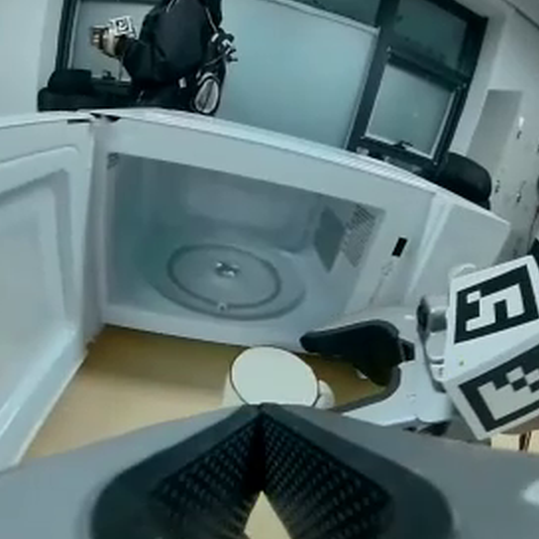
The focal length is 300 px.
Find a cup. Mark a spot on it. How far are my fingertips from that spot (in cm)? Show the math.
Where the fingertips would meet: at (269, 403), depth ≈ 11.0 cm
Cup: at (274, 377), depth ≈ 23.6 cm
Forward = object depth − fingertip depth = 23.6 − 11.0 = 12.6 cm
Right of the fingertips ≈ 1.3 cm
Down from the fingertips ≈ 3.8 cm
Total distance = √(forward² + right² + down²) = √(12.6² + 1.3² + 3.8²) = 13.2 cm
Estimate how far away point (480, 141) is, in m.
1.999
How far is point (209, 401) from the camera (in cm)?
29.7
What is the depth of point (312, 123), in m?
2.254
